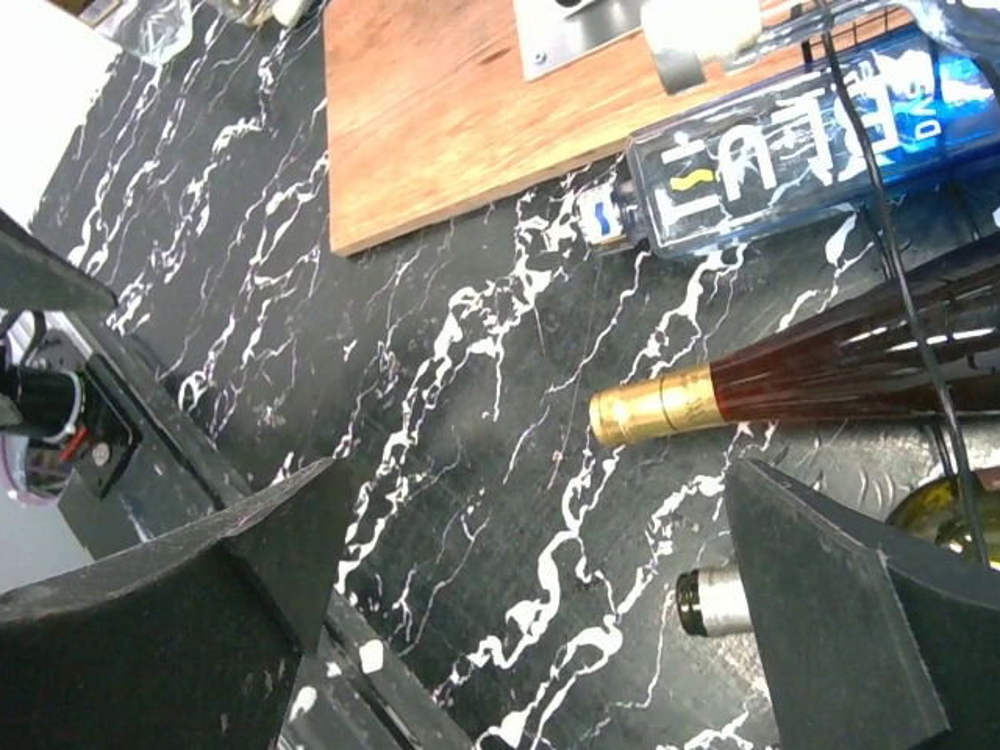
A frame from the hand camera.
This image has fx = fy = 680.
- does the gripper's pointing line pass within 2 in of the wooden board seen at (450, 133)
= no
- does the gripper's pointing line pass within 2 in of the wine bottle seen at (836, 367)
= no
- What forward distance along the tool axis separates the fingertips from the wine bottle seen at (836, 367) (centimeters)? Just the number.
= 10.0
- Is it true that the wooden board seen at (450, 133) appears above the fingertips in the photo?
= yes
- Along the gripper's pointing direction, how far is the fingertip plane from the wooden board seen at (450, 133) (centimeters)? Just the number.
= 34.0
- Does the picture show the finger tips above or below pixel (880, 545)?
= above
